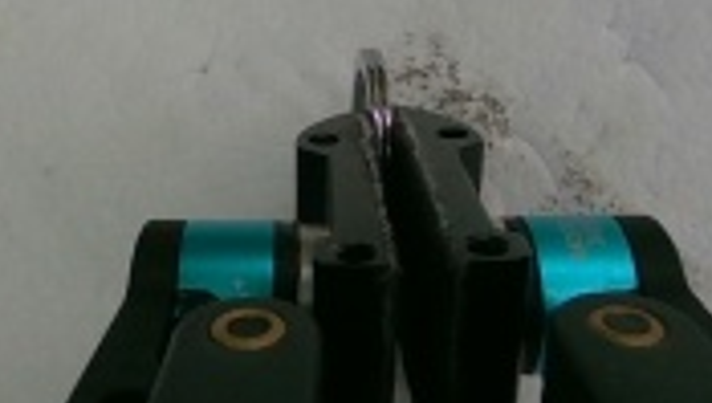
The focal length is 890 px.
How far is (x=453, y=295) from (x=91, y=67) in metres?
0.081

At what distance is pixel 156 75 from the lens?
13.3 centimetres

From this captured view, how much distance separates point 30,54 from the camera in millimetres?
135

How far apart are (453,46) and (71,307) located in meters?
0.068

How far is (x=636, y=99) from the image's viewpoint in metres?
0.127

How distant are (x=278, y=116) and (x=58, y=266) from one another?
0.040 meters

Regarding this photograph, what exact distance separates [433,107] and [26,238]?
0.209ft

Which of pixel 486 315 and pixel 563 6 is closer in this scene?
pixel 486 315

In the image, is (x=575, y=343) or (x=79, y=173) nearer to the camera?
(x=575, y=343)

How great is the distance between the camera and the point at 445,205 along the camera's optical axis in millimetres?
83

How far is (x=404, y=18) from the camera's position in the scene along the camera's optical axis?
0.132 metres

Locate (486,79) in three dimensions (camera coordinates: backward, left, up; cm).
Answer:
(-12.9, -1.9, 1.8)

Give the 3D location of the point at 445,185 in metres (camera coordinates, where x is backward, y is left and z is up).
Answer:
(-0.086, -0.008, 0.002)

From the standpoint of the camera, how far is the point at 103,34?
135 millimetres

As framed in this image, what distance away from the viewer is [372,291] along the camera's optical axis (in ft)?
0.253

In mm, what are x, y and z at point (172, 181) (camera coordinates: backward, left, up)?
(-130, 27, 3)

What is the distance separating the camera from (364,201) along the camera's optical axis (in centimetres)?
8.6

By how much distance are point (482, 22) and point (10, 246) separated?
0.078 meters

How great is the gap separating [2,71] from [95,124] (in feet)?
0.060

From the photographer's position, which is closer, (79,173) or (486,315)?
(486,315)

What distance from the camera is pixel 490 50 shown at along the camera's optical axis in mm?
130
